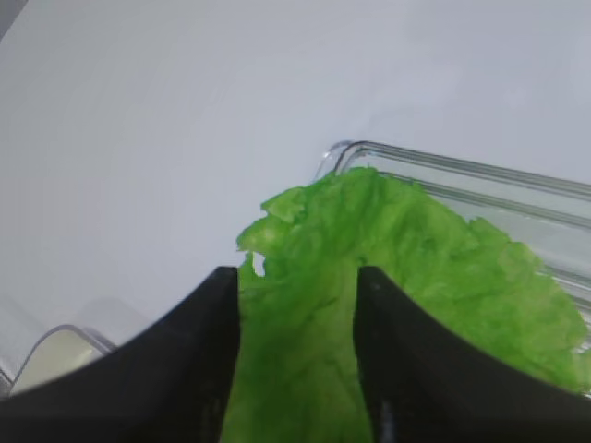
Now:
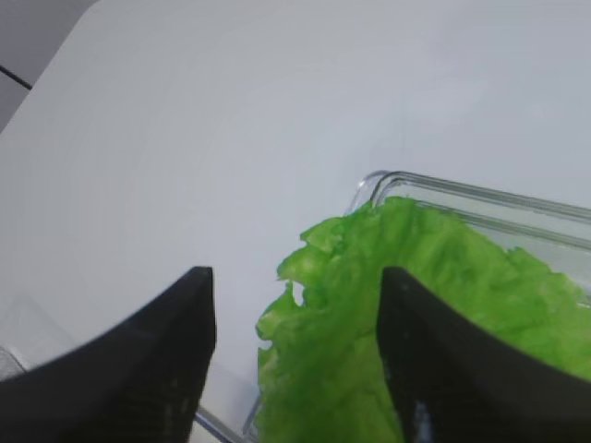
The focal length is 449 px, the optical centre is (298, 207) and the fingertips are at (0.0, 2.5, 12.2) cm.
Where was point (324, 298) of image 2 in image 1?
[284, 268]
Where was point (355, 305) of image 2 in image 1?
[315, 275]
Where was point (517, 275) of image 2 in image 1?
[477, 245]
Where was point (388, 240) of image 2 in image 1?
[349, 209]
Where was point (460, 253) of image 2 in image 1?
[421, 223]
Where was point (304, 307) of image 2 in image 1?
[263, 278]
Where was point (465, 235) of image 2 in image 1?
[427, 205]
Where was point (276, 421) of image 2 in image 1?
[233, 394]
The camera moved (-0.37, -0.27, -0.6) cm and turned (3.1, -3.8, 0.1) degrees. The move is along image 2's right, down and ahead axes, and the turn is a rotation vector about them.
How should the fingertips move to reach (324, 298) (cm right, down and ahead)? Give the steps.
In image 1: (284, 268)
Lens distortion: small
Corrected for the turn = (284, 268) rotated by (-3.1, 3.8, -0.1) degrees = (314, 293)
Parallax in x = 314 - 324 = -10 px
Pixels from centre = 314 - 298 = 16 px
Depth = (focal length * move right - pixels from centre * move ahead) / parallax = (449 * (-0.37) - 16 * (-0.6)) / (-10) = (-166.13 - (-9.6)) / (-10) = -156.53 / (-10) = 15.7 cm
Right of the camera = (x - centre x) * depth / focal length = (324 - 298) * 15.7 / 449 = 0.9 cm
Down from the camera = (y - centre y) * depth / focal length = (298 - 207) * 15.7 / 449 = 3.2 cm
From the fingertips = (right, down, depth) - fingertips = (0.9, 3.2, 15.7) - (0.0, 2.5, 12.2) = (0.9, 0.7, 3.5) cm
Between the fingers? no
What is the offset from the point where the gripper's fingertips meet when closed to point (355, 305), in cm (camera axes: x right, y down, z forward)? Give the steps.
In image 1: (315, 275)
Lens distortion: small, but the shift is too small to rely on once the turn is undone
Estimated depth ≈ 15.7 cm
Right of the camera = (x - centre x) * depth / focal length = (355 - 298) * 15.7 / 449 = 2.0 cm
Down from the camera = (y - centre y) * depth / focal length = (305 - 207) * 15.7 / 449 = 3.4 cm
From the fingertips = (right, down, depth) - fingertips = (2.0, 3.4, 15.7) - (0.0, 2.5, 12.2) = (2.0, 0.9, 3.5) cm
Between the fingers? no
